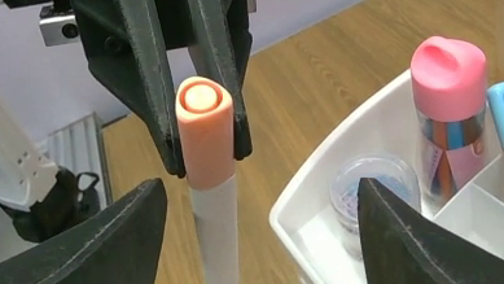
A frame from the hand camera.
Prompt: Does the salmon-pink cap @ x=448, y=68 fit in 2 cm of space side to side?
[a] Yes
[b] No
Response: b

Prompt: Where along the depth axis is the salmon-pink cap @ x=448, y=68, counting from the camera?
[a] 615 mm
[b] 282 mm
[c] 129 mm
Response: b

